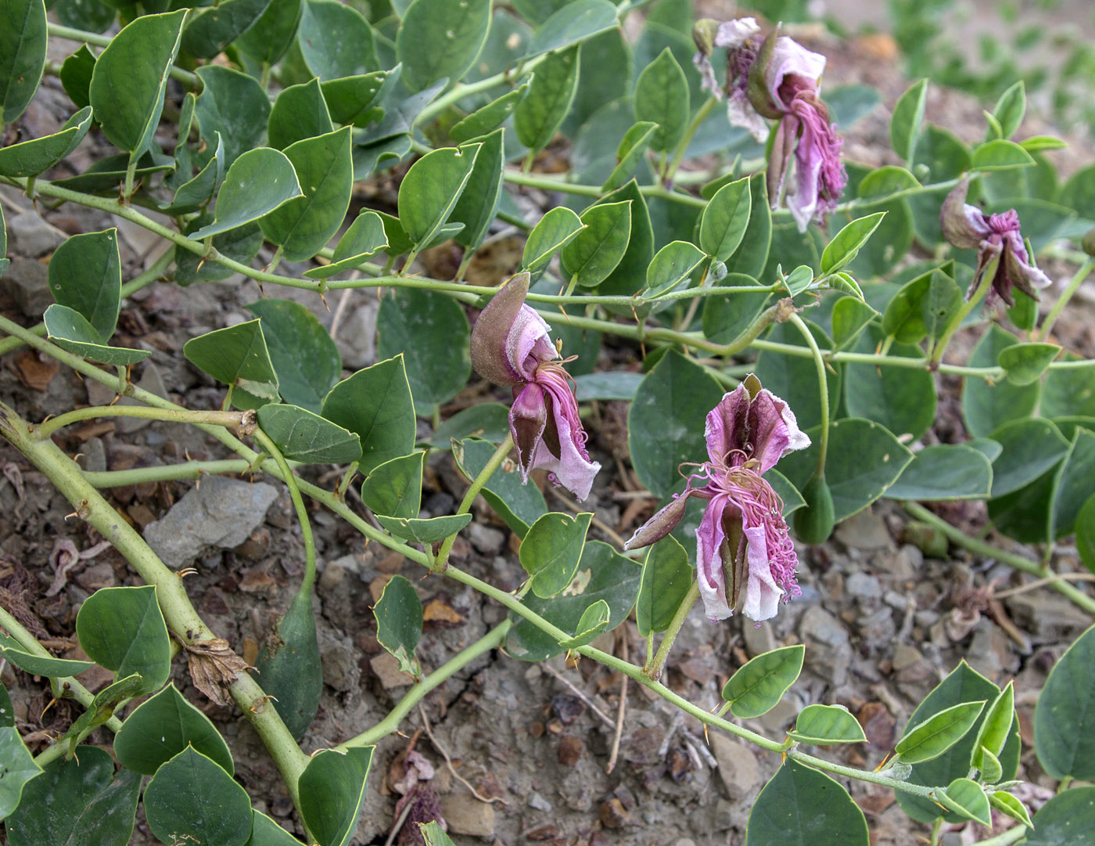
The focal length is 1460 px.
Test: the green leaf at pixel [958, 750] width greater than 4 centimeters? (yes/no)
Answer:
no
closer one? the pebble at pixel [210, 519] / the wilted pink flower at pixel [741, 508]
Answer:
the wilted pink flower
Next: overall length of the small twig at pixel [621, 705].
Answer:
3.7 centimeters
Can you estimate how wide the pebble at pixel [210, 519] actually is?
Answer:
1.7 centimeters
